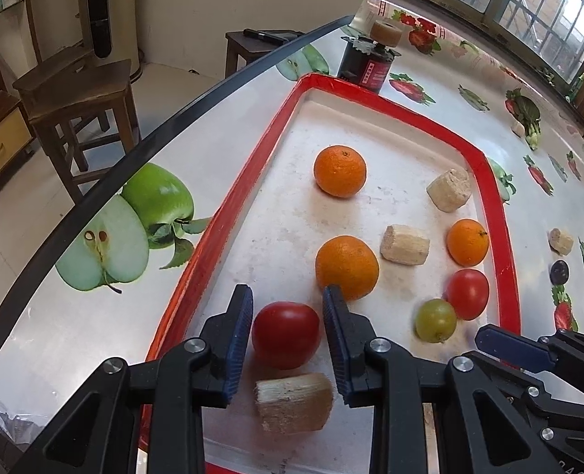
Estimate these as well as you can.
Prompt: What distance is the spot at pixel (462, 430) from the camera at? (Unit: inches)
Response: 1.8 inches

Prompt: camera to the spot at pixel (246, 139) distance pls
(Unit: inches)
Response: 7.6 inches

Prompt: What's the depth of the spot at pixel (219, 398) in this frame? (Unit: inches)
Response: 2.7 inches

Prompt: Camera distance of the spot at pixel (279, 35)? (Unit: inches)
Response: 38.0 inches

Prompt: Looking at this photo, what's the depth of the spot at pixel (297, 427)? (Unit: inches)
Response: 3.8 inches

Prompt: Estimate the distance that separates the spot at pixel (279, 35) and the spot at pixel (249, 319). (Unit: inches)
Response: 48.4 inches

Prompt: Need to know how much deeper the spot at pixel (249, 319) is than the spot at pixel (131, 378). (Unit: inches)
Response: 1.8 inches

Prompt: how far away is the spot at pixel (219, 398) from the spot at pixel (462, 430)
(Unit: inches)
Response: 2.6 inches

